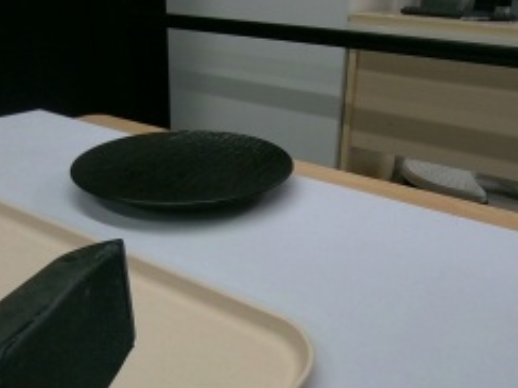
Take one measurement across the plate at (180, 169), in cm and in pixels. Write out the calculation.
True size ~ 20.3 cm
Edges: (71, 169), (290, 169)
Size in pixels = 290 - 71 = 219 px
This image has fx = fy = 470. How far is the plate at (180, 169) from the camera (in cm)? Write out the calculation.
Distance from the camera = focal length * true size / size in pixels = 470 * 20.3 / 219 = 43.6 cm
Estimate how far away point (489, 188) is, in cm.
196.5
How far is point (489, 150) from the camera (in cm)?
137.2
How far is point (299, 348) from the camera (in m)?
0.246
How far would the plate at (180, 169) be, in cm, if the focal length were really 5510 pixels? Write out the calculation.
Distance from the camera = focal length * true size / size in pixels = 5510 * 20.3 / 219 = 510.7 cm
